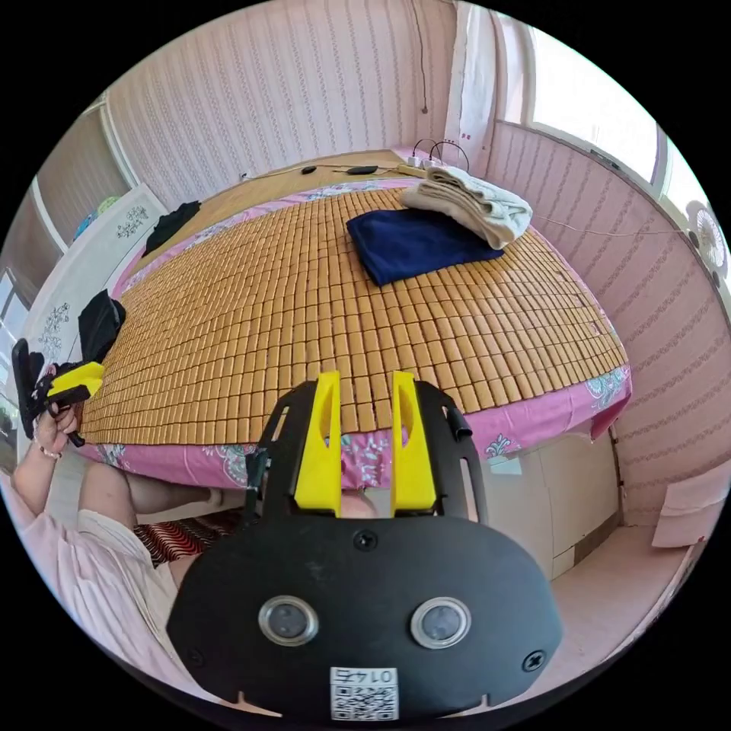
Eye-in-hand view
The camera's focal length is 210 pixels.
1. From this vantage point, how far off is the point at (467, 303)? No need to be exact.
Maybe 33 centimetres.
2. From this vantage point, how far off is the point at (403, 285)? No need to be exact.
Maybe 35 centimetres.
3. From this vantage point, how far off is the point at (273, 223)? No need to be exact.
Maybe 55 centimetres.
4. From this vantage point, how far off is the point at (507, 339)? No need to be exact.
Maybe 29 centimetres.
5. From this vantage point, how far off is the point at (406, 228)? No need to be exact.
Maybe 37 centimetres.
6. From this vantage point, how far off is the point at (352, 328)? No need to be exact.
Maybe 33 centimetres.
